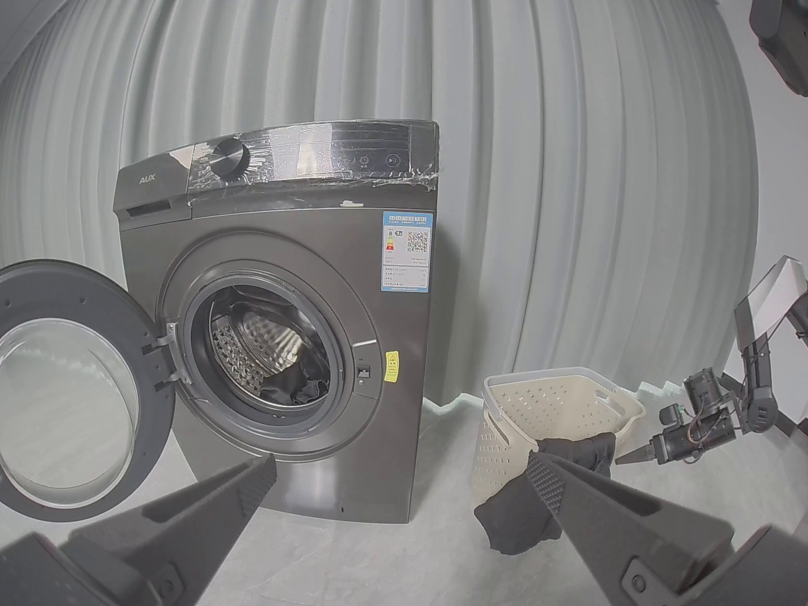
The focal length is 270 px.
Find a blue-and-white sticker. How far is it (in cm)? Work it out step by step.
Location: (408, 232)
Endpoints: (405, 291), (408, 212)
Apparent size = √((408 - 405)² + (291 - 212)²) = 79 px
Real size ≈ 11.0 cm
Distance from the camera = focal length × real size / apparent size = 270 × 11.0 / 79 = 37.6 cm
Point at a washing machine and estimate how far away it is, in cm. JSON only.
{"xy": [268, 325], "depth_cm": 73.3}
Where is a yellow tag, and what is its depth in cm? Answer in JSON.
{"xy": [391, 355], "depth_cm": 41.7}
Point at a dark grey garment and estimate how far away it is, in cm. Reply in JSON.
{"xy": [514, 517], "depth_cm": 43.6}
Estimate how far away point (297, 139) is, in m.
0.314
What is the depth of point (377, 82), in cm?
72.1
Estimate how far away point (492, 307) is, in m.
0.996
